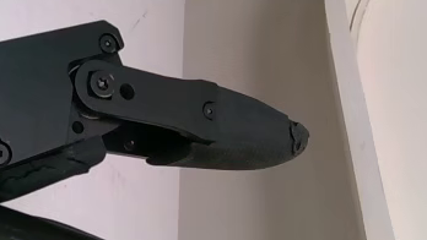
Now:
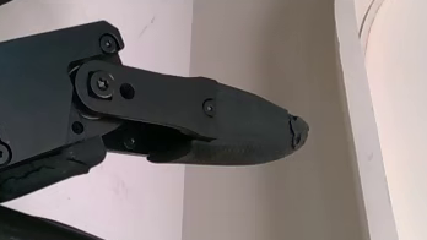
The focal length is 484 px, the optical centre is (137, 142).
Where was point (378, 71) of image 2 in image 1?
[369, 62]
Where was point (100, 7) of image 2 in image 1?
[92, 1]
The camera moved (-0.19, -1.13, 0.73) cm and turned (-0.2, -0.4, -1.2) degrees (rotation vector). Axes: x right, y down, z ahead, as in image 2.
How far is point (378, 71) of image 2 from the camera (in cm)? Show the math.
In image 1: (369, 62)
Lens distortion: small
Corrected for the turn = (369, 62) rotated by (0.2, 0.4, 1.2) degrees = (375, 65)
Disparity in y = 65 - 71 = -6 px, too small to triangulate
Estimated depth ~ 81.9 cm
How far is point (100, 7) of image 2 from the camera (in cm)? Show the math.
In image 1: (92, 1)
Lens distortion: small
Corrected for the turn = (92, 1) rotated by (0.2, 0.4, 1.2) degrees = (98, -2)
Disparity in y = -2 - 7 = -9 px, too small to triangulate
Estimated depth ~ 46.9 cm
